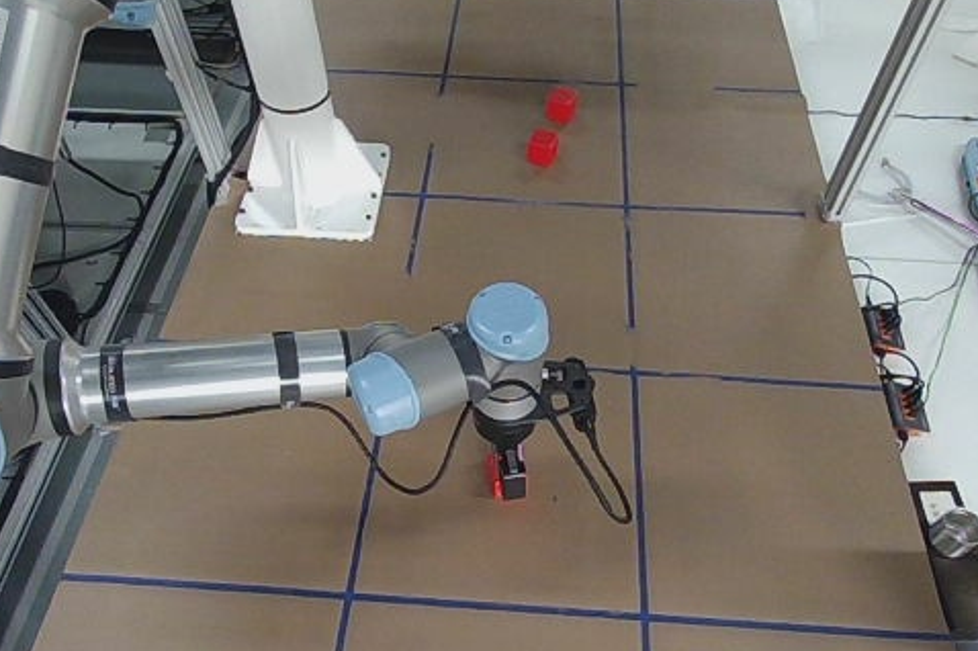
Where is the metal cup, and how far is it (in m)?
(952, 535), 1.084 m
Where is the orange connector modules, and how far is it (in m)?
(903, 394), 1.293 m
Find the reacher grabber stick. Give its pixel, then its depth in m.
(907, 193), 1.648 m
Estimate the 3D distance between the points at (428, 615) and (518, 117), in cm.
108.9
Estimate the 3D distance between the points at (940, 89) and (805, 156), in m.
0.616
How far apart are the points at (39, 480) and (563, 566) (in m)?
1.555
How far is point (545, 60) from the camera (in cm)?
176.5
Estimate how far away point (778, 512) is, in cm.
109.7
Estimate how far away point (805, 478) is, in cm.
112.6
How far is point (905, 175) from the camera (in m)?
1.686
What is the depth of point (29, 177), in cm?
56.2
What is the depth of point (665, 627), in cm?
100.2
